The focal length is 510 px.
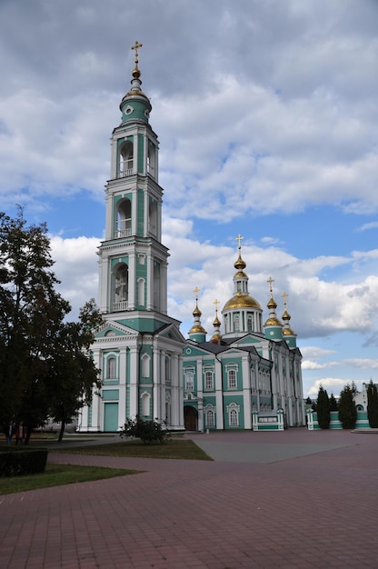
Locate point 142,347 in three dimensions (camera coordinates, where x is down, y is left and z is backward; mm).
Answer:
(4765, 3531, -38812)

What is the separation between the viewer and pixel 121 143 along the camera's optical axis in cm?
4428

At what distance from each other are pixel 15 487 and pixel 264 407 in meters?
48.5

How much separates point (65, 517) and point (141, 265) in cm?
3353

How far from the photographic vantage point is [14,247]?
70.3 ft

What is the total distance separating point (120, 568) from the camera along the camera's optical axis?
17.2 feet

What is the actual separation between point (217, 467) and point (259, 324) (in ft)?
175

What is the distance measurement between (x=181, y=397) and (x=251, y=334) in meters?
22.2

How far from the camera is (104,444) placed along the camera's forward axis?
1022 inches

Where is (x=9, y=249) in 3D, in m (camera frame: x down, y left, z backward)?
(-1.45, 7.42, -21.28)

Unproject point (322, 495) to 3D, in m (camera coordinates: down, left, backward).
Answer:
(3.87, -2.44, -9.41)

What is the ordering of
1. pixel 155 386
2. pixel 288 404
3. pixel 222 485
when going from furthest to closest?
pixel 288 404
pixel 155 386
pixel 222 485

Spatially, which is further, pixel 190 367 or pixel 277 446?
pixel 190 367

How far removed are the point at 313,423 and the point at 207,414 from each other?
10.8 metres

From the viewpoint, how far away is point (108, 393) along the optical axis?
38.7 metres

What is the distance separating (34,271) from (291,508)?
16473 mm

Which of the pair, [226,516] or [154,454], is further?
[154,454]

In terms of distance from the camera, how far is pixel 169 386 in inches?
1624

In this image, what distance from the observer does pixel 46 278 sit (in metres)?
22.7

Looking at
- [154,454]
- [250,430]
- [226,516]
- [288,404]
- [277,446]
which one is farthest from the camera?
[288,404]

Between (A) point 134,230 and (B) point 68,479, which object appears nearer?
(B) point 68,479

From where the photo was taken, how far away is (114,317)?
39750mm

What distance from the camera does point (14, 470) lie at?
12305mm
